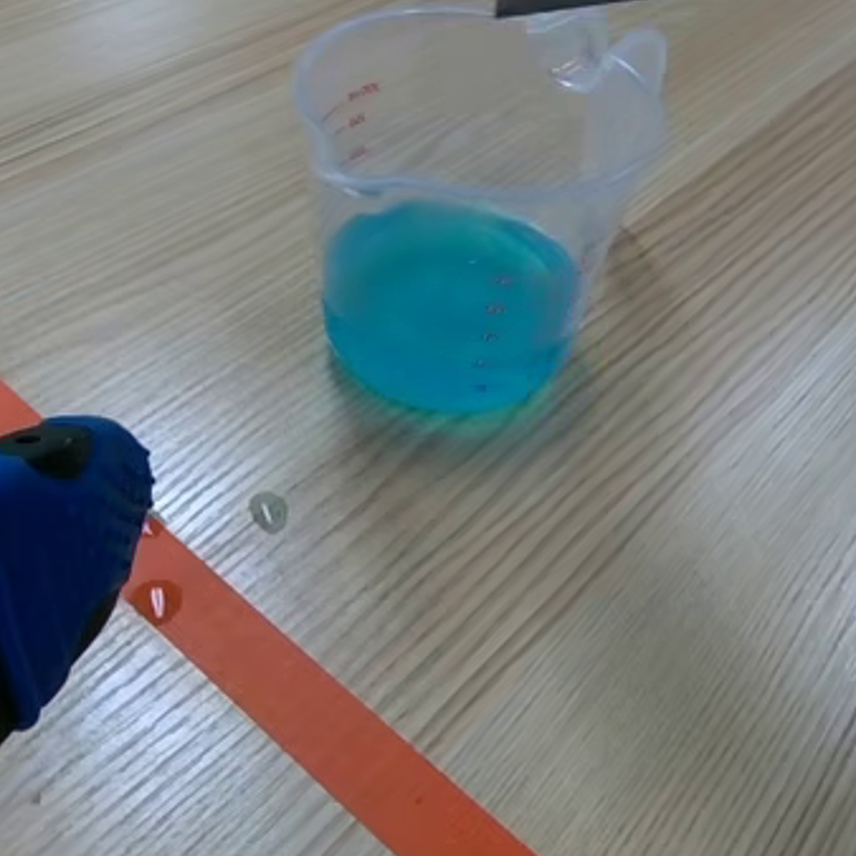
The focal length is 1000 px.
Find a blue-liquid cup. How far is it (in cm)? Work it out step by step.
Pixel: (482, 145)
Opposite edges: (479, 11), (479, 409)
Apparent span = 409 - 11 = 398 px
True span ≈ 11.3 cm
Distance = focal length * true span / apparent span = 1000 * 11.3 / 398 = 28.4 cm
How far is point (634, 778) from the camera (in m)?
0.22
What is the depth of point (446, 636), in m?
0.24
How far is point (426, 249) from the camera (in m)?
0.25
